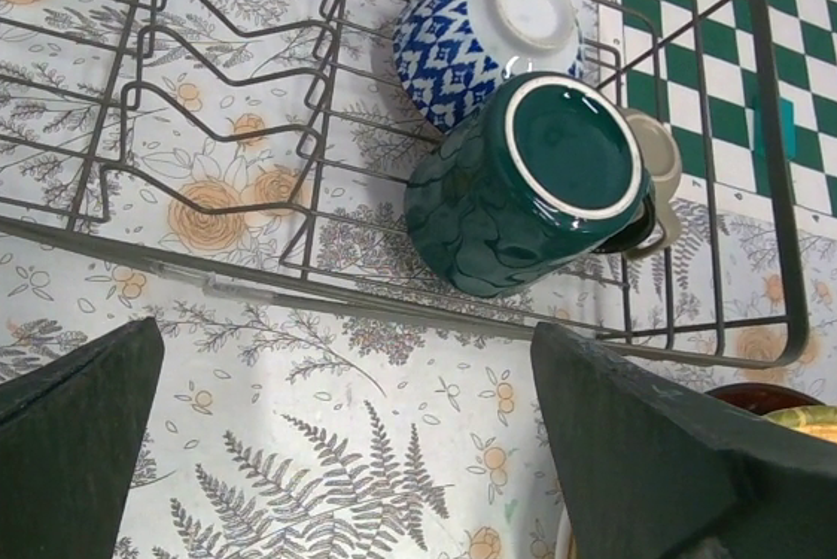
### Find the true width of the mug at [529, 188].
~7.8 cm

### Which one is less deep in the scene, the blue patterned bowl at [484, 26] or the mug at [529, 188]?
the mug

### Kindly provide the distance between the mug at [529, 188] and the blue patterned bowl at [484, 26].
~11.7 cm

### How long is the mug at [529, 188]?
~11.5 cm

